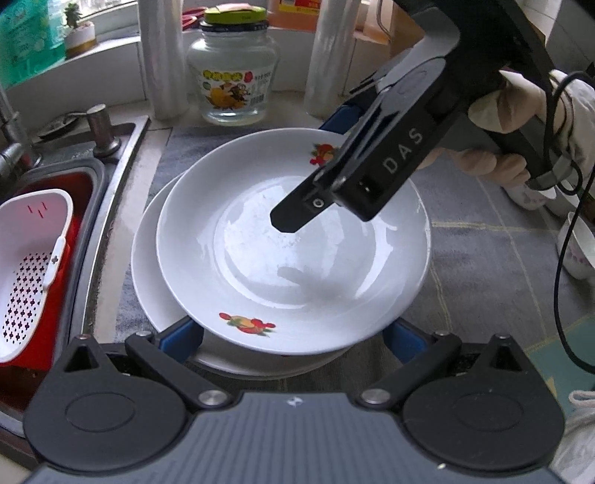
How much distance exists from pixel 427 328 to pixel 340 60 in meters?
0.324

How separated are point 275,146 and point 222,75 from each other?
0.140 metres

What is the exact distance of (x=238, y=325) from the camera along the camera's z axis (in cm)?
13.5

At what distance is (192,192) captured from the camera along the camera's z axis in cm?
18.0

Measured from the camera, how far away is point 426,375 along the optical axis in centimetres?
6.8

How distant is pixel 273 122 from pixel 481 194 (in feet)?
0.983

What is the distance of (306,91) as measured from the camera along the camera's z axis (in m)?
0.339

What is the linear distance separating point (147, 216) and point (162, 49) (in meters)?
0.233

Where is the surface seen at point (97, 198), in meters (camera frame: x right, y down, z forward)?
(-0.208, -0.055, 0.238)

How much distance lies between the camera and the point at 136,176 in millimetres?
258

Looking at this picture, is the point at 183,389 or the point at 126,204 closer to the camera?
the point at 183,389

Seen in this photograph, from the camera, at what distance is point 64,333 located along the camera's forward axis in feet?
0.528

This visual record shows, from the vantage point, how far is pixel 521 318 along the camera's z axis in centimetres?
21.9

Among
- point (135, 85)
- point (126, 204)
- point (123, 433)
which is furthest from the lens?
point (135, 85)

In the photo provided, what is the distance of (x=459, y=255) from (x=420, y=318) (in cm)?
9.5

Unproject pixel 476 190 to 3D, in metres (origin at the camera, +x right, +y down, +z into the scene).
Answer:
(0.253, -0.083, 0.321)

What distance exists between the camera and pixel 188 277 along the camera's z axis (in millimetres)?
150

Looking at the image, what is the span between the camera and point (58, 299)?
17.3 centimetres

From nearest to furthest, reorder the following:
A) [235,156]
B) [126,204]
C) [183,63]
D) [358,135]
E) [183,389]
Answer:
[183,389], [358,135], [235,156], [126,204], [183,63]

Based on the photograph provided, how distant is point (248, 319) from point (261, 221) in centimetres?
7.4

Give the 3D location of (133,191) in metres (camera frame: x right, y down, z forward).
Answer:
(-0.165, -0.060, 0.247)

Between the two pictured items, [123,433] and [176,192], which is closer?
[123,433]

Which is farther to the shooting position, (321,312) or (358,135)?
(321,312)
